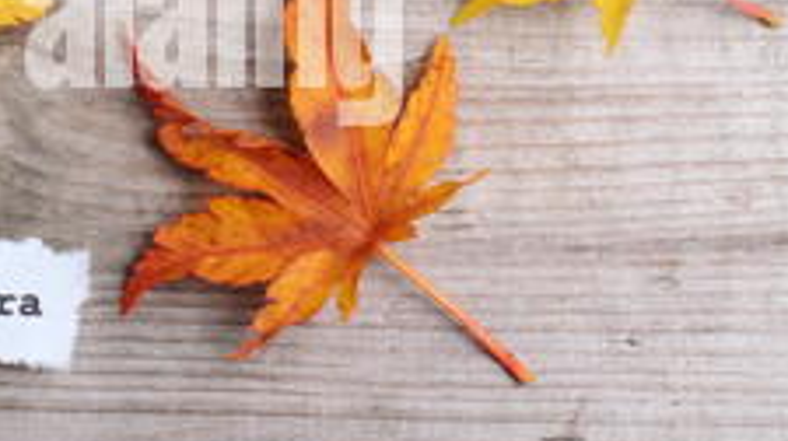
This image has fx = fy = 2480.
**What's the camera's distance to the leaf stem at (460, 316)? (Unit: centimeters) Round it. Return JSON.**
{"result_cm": 28}

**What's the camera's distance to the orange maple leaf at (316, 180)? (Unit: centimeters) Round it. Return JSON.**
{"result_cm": 28}

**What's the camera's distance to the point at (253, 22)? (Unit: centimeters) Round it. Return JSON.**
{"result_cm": 29}

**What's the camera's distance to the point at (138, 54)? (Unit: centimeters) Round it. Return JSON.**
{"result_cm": 29}

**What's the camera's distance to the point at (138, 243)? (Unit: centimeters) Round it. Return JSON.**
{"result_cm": 29}

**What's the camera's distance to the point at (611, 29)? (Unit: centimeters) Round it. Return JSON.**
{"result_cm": 28}

